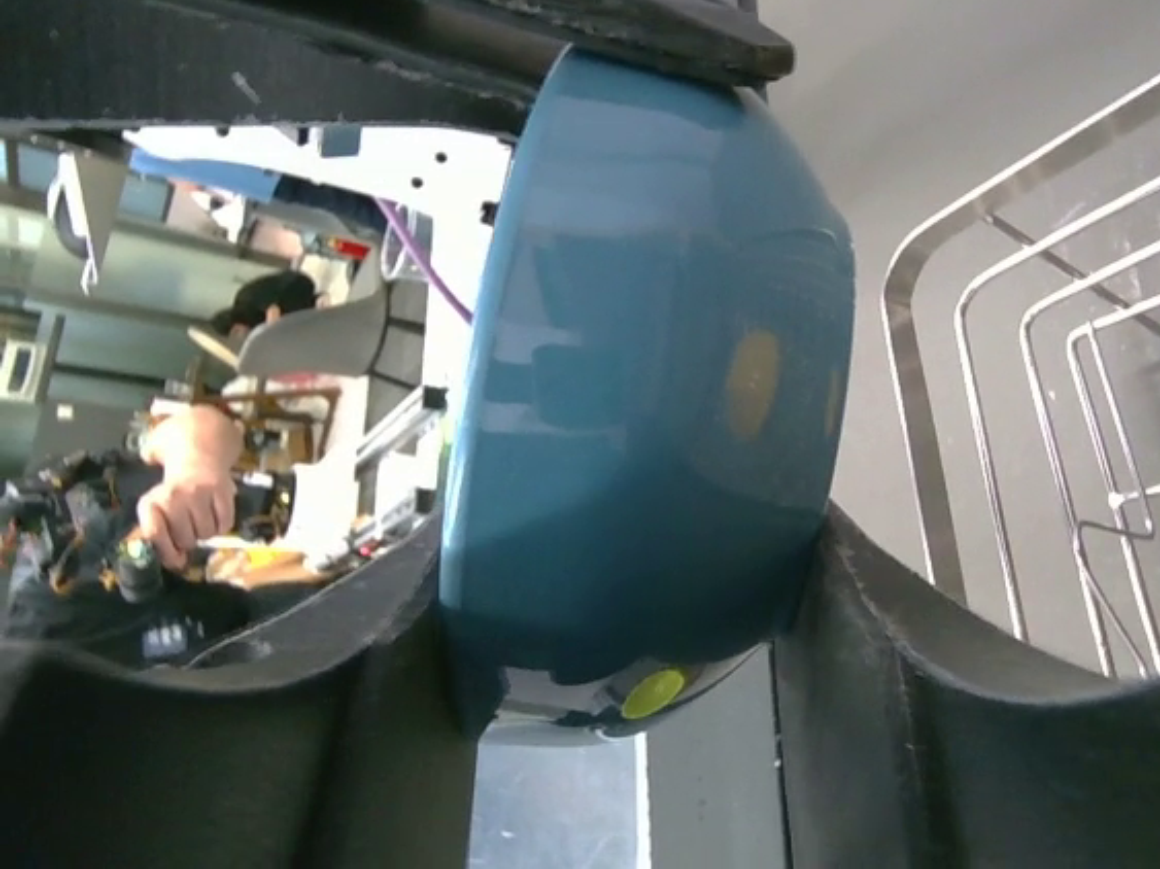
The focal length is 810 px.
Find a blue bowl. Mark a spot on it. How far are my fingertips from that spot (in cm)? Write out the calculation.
Where the fingertips would meet: at (639, 491), depth ≈ 14.9 cm
Blue bowl: at (643, 458), depth ≈ 9.2 cm
Ahead = object depth - fingertip depth = 9.2 - 14.9 = -5.7 cm
Right of the fingertips ≈ 0.2 cm
Down from the fingertips ≈ -1.1 cm
Total distance = √(ahead² + right² + down²) = √((-5.7)² + 0.2² + (-1.1)²) = 5.8 cm
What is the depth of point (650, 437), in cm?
9.3
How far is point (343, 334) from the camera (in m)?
2.650
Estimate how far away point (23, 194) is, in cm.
426.1
